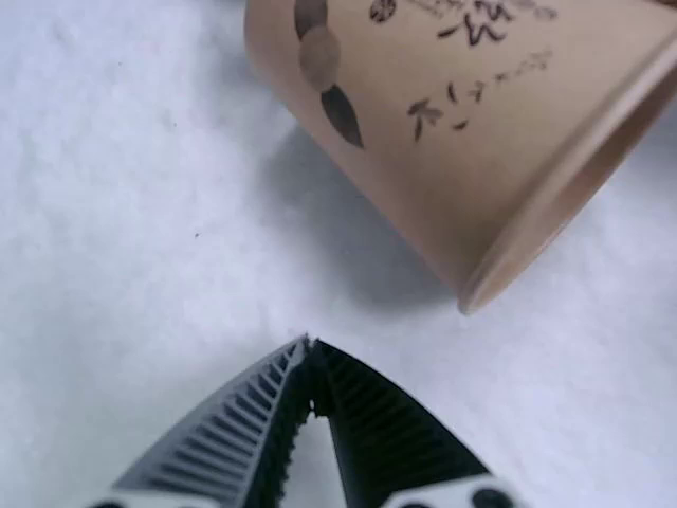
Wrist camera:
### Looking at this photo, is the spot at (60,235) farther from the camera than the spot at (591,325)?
Yep

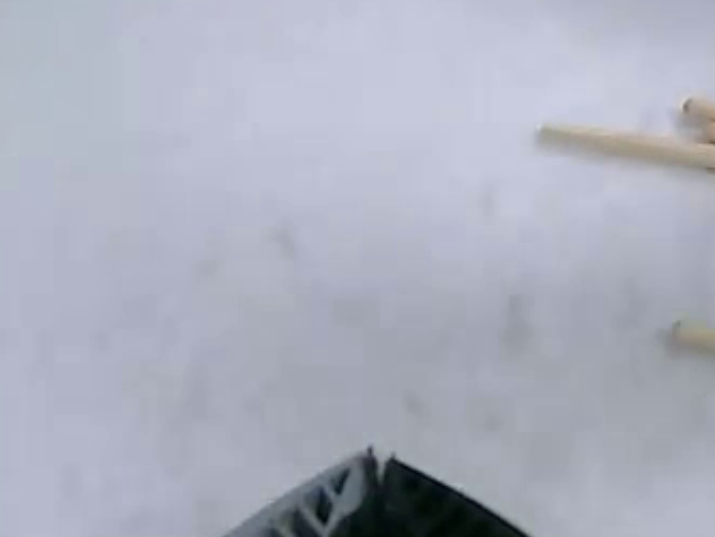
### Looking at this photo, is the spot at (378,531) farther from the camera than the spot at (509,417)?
Nope

